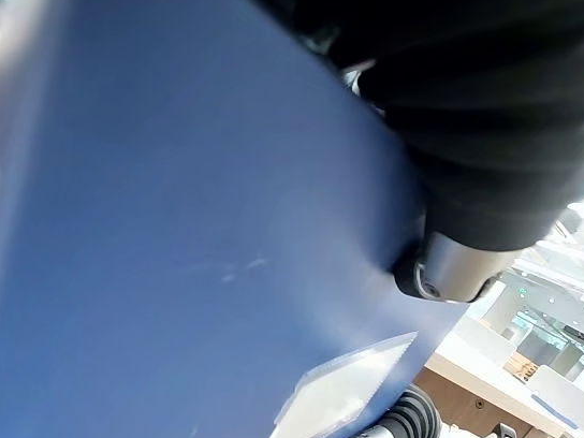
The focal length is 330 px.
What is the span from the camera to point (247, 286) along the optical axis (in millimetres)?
84

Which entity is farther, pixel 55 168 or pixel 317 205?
pixel 317 205

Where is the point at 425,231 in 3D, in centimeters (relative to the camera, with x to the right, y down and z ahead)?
(4.2, 0.4, 10.5)

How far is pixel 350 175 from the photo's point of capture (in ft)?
0.279

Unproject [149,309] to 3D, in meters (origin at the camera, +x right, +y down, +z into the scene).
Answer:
(-0.030, 0.019, 0.071)

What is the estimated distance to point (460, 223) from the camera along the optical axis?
89 millimetres

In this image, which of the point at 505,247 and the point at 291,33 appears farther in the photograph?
the point at 505,247

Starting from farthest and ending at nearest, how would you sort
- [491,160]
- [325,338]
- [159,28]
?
[325,338], [491,160], [159,28]

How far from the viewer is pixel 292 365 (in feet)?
0.393

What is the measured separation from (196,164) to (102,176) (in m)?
0.016

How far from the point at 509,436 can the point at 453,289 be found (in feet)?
0.882

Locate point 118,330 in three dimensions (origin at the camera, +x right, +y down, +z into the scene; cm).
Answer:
(-3.6, 2.3, 7.0)

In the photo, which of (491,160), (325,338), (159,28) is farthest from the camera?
(325,338)

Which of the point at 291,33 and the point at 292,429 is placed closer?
the point at 291,33

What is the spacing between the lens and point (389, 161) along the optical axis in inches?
3.53

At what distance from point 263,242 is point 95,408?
2.17 inches

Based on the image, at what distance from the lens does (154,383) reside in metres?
0.090

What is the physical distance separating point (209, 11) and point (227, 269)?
49mm

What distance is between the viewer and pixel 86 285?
0.207ft

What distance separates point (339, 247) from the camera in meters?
0.098

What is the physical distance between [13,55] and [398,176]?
83 mm

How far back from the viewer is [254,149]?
0.068m
